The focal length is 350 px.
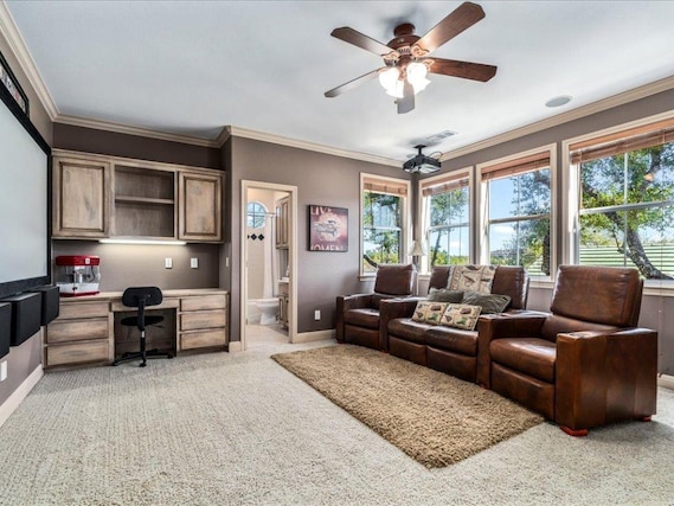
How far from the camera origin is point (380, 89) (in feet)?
10.9

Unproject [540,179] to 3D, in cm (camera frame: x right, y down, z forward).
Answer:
(246, -89, 428)

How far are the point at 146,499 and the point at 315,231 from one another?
12.0ft

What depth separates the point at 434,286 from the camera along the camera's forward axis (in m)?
4.45

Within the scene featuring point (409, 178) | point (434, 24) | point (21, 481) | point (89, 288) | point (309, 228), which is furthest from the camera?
point (409, 178)

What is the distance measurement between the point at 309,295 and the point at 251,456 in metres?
2.97

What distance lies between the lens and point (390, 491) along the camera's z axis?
1733 millimetres

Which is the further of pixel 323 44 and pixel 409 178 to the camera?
pixel 409 178

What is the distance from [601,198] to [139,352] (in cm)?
538

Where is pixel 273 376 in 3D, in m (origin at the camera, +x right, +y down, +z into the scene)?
(-0.63, 1.21, 3.45)

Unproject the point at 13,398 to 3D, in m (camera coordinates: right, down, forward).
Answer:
(-2.45, 1.10, 2.62)

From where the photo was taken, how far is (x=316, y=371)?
11.6 ft

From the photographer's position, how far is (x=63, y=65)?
9.45 ft

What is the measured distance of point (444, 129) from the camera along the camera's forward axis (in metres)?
4.43

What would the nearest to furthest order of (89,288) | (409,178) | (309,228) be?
(89,288)
(309,228)
(409,178)

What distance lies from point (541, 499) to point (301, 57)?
3209 mm

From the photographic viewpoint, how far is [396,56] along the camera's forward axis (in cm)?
237

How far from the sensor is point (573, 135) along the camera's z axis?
153 inches

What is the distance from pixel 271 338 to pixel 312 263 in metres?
1.26

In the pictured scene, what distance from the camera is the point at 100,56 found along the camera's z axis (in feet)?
9.04

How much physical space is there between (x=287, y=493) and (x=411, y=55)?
106 inches

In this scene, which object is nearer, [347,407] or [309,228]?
[347,407]
